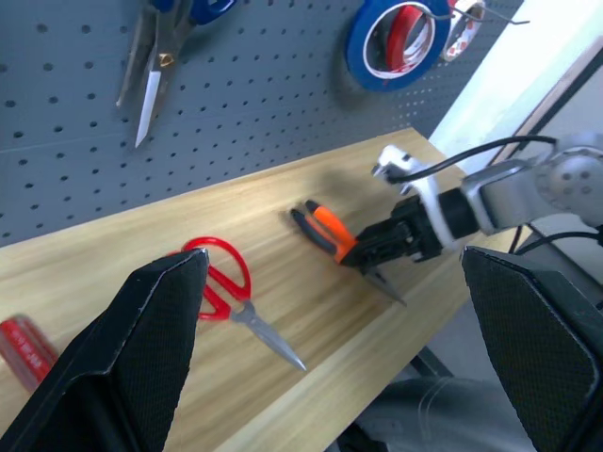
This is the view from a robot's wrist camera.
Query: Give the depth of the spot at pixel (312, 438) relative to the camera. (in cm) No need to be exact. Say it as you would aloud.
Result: Thirty centimetres.
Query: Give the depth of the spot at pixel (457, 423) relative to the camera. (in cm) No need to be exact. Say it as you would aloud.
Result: Forty centimetres.
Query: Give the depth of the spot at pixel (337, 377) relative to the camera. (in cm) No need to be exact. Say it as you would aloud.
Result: Thirty-four centimetres.
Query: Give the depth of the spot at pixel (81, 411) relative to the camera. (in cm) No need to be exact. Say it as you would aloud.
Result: Six centimetres.
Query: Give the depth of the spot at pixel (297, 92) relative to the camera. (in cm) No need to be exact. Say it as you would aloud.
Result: Forty-two centimetres.
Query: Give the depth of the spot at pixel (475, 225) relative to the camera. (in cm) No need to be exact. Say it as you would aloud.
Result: Thirty-five centimetres.
